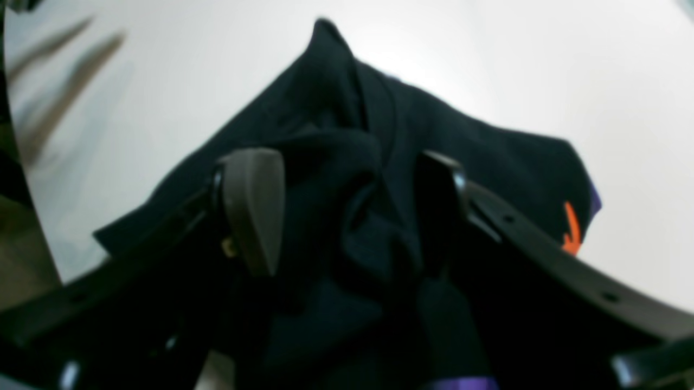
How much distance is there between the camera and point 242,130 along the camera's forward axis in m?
0.18

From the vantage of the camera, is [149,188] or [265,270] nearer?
[265,270]

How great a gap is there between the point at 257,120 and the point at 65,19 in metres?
0.22

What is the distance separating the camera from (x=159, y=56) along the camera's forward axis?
0.771ft

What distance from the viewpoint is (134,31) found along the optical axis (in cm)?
24.3

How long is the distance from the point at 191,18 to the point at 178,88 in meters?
0.07

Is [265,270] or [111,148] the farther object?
[111,148]

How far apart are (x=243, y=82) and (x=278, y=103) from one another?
6.7 centimetres

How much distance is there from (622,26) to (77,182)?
470 millimetres

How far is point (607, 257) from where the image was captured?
196 millimetres

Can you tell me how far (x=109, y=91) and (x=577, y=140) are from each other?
0.36 meters

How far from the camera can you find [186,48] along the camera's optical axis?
23.8 cm

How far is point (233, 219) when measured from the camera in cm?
7.8

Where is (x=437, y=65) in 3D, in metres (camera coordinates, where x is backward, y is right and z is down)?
(-0.243, 0.073, -0.107)

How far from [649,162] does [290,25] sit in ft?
1.00

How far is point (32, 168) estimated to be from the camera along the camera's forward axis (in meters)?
0.21

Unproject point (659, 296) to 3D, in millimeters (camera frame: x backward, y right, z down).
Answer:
(-189, 202, 66)

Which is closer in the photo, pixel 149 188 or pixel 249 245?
pixel 249 245

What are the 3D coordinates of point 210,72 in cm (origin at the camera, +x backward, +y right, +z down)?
(-23.2, -10.8, -9.6)

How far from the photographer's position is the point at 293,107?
18.4 cm

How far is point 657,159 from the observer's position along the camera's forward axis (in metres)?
0.22
